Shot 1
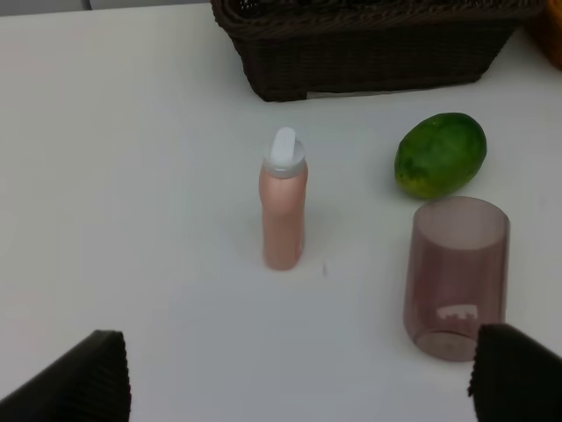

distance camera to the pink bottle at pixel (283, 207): 347 mm
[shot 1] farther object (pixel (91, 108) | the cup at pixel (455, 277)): pixel (91, 108)
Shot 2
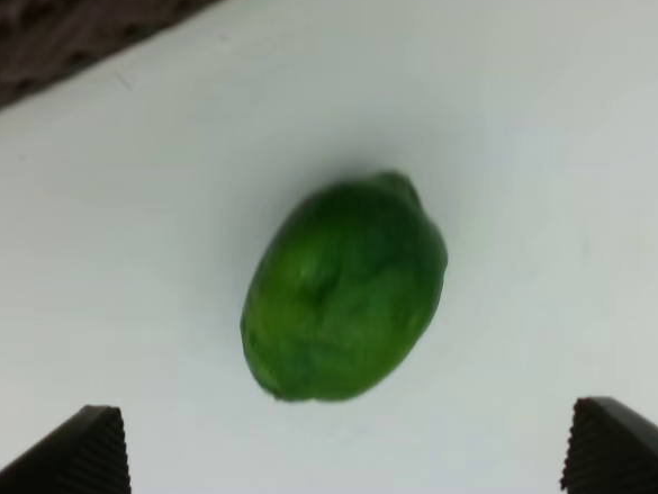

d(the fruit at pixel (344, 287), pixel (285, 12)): 112 mm
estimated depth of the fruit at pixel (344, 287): 207 mm
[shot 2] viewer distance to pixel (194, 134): 260 mm
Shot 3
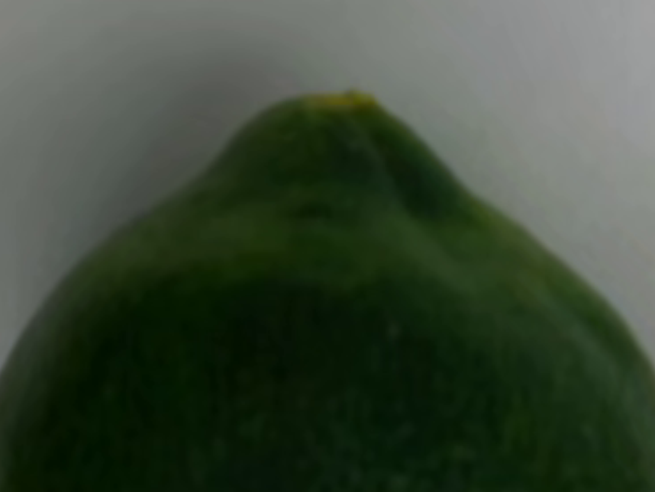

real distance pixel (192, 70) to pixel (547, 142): 38 mm
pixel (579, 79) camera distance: 109 mm
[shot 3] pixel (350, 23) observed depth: 110 mm
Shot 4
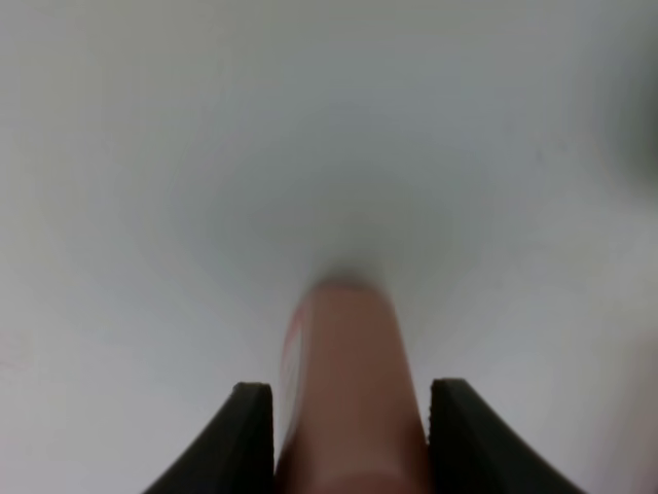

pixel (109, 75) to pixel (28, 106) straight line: 23 mm
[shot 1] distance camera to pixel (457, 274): 337 mm
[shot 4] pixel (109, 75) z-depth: 157 mm
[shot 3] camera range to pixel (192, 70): 114 mm
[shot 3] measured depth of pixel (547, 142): 111 mm
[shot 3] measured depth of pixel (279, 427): 70 mm
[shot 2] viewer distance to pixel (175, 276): 264 mm
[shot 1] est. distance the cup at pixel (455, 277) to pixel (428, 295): 21 mm
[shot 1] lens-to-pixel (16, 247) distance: 432 mm
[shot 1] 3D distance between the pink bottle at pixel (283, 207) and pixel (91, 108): 283 mm
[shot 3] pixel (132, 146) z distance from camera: 118 mm
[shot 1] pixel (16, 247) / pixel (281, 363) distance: 235 mm
